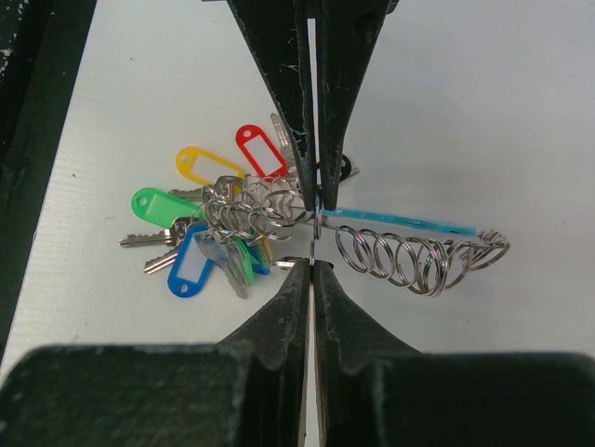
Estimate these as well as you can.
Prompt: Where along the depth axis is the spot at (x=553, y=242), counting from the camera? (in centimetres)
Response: Roughly 34.0 centimetres.

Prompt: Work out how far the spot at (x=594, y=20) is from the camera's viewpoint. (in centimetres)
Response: Roughly 42.4 centimetres.

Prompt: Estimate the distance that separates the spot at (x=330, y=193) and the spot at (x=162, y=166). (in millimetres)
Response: Roughly 162 millimetres.

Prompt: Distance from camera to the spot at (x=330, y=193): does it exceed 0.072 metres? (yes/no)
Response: Yes.

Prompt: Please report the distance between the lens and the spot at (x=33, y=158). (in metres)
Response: Roughly 0.275 metres.

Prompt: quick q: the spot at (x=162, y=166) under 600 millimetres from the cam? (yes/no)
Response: Yes.

